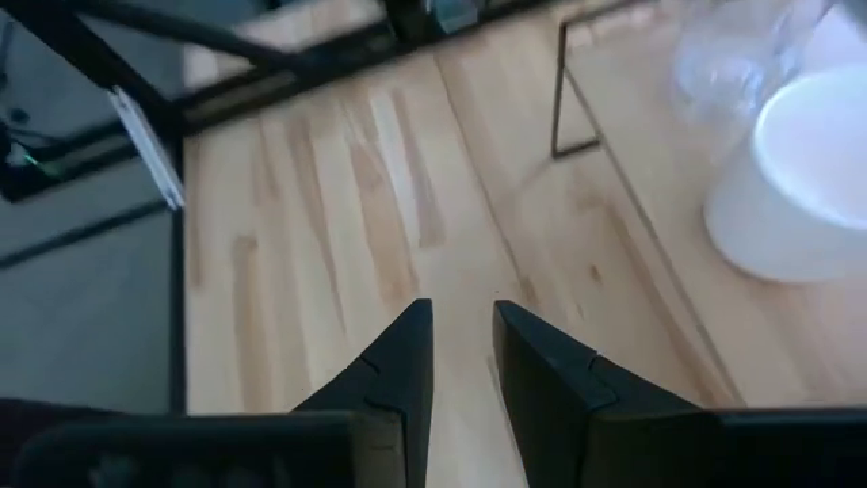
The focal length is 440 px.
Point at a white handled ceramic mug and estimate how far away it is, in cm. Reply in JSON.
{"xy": [787, 198], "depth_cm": 19.6}
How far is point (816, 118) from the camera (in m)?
0.206
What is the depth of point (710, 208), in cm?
26.8
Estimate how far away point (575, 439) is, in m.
0.066
